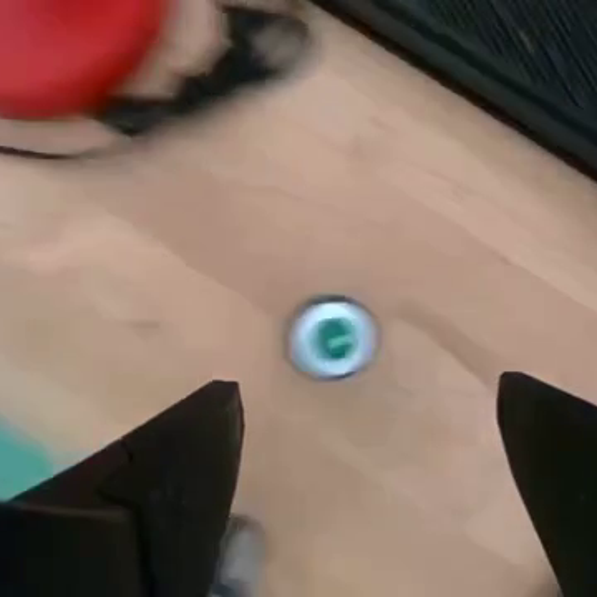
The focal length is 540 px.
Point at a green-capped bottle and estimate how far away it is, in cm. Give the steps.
Position in the image: (330, 337)
Opposite edges: (289, 338), (377, 338)
Size in the image = 377 - 289 = 88 px
Real size: about 4.6 cm
Depth = focal length * real size / size in the image = 540 * 4.6 / 88 = 28.2 cm
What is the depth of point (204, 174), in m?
0.285
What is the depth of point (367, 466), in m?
0.284
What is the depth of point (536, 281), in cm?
29.0
